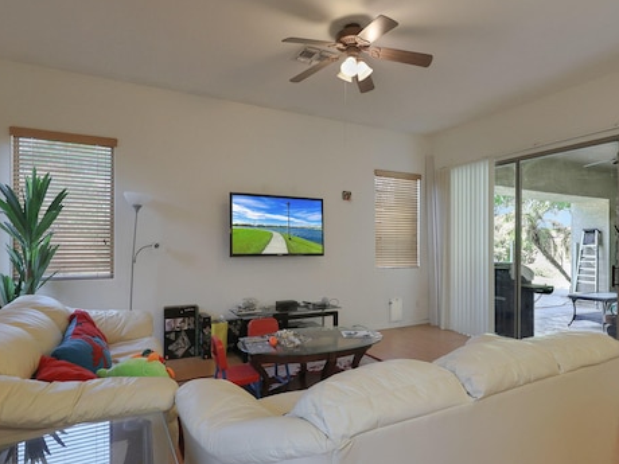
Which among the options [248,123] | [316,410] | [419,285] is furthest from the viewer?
[419,285]

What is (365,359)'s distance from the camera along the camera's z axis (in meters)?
4.12

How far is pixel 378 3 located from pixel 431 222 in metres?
3.67

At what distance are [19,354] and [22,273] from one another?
1.83 meters

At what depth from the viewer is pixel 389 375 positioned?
49.4 inches

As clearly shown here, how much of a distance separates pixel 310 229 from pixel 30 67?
322cm

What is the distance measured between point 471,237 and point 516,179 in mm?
937

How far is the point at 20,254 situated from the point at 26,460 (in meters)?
2.73

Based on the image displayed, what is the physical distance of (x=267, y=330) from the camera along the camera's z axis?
3.71 meters

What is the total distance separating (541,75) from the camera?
147 inches

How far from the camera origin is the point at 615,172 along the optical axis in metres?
3.73

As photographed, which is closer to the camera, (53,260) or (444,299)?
(53,260)

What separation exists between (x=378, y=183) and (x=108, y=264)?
11.6 ft

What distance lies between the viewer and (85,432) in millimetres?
1506

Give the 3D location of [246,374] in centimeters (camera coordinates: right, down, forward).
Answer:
(-46, 108, 297)

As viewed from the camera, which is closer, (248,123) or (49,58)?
(49,58)

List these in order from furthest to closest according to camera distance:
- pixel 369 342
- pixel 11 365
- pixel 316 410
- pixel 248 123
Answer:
pixel 248 123 → pixel 369 342 → pixel 11 365 → pixel 316 410

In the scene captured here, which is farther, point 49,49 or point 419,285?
point 419,285

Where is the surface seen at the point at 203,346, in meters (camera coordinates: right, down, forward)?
(-1.12, 1.22, 4.24)

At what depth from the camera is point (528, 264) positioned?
464 centimetres

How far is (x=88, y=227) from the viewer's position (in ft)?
13.3

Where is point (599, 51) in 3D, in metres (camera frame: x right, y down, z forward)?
(2.47, -1.53, 3.24)

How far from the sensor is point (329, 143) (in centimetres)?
523
